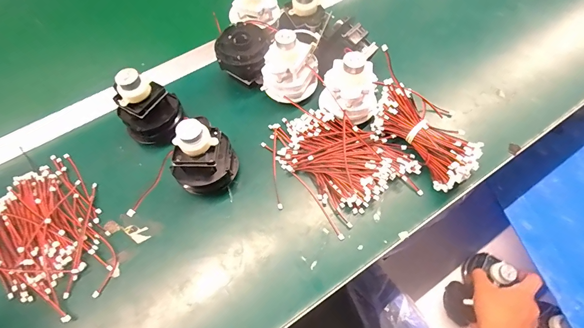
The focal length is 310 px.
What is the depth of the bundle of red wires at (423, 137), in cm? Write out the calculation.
Opposite edges: (377, 82), (479, 158)
Real size ≈ 14.5 cm
Size in pixels = √((479 − 377)² + (158 − 82)²) = 127 px
Depth = focal length × real size ÷ size in pixels = 310 × 14.5 ÷ 127 = 35.4 cm
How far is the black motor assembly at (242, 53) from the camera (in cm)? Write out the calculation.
Opposite edges: (248, 23), (248, 85)
Real size ≈ 8.3 cm
Size in pixels = 85 − 23 = 62 px
Depth = focal length × real size ÷ size in pixels = 310 × 8.3 ÷ 62 = 41.5 cm
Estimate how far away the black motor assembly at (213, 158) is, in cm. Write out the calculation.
Opposite edges: (203, 116), (203, 195)
Real size ≈ 8.3 cm
Size in pixels = 195 − 116 = 79 px
Depth = focal length × real size ÷ size in pixels = 310 × 8.3 ÷ 79 = 32.6 cm
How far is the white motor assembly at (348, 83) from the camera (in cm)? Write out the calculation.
Opposite edges: (354, 51), (354, 124)
Real size ≈ 8.6 cm
Size in pixels = 124 − 51 = 73 px
Depth = focal length × real size ÷ size in pixels = 310 × 8.6 ÷ 73 = 36.5 cm
